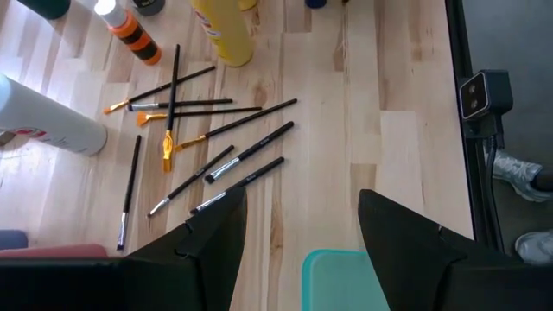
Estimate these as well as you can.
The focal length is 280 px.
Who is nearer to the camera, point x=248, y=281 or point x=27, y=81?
point x=248, y=281
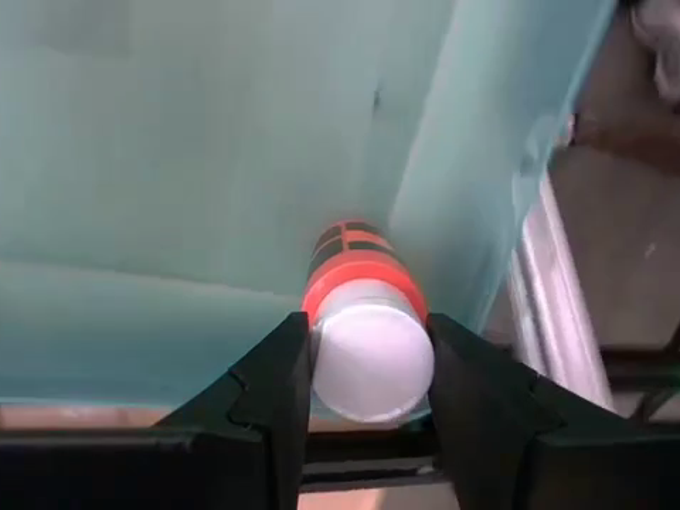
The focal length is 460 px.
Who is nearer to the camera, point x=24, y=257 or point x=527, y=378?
point x=527, y=378
